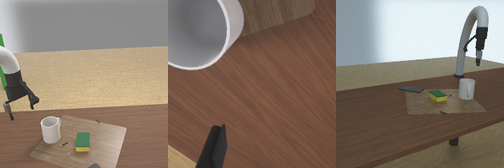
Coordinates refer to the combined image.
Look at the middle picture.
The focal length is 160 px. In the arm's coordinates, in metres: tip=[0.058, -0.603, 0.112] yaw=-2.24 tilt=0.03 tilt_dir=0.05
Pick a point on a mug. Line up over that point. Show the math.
Mug: at (186, 19)
Going straight down, the gripper lands at: (281, 54)
Error right in the picture ≈ -0.150 m
Error up in the picture ≈ 0.055 m
Picture right, in the arm's axes = (cos(yaw), sin(yaw)) = (cos(-2.24), sin(-2.24)) = (-0.620, -0.784)
Picture up, in the arm's axes = (-sin(yaw), cos(yaw)) = (0.784, -0.620)
Move = error right × picture right + error up × picture up = -0.150 × (-0.620, -0.784) + 0.055 × (0.784, -0.620) = (0.136, 0.083) m
Target = tip + move = (0.058, -0.603) + (0.136, 0.083) = (0.194, -0.520) m
Length of the move = √(0.136² + 0.083²) = 0.159 m
Lined up before the move (within 0.02 m)? 0.159 ≥ 0.02, so no
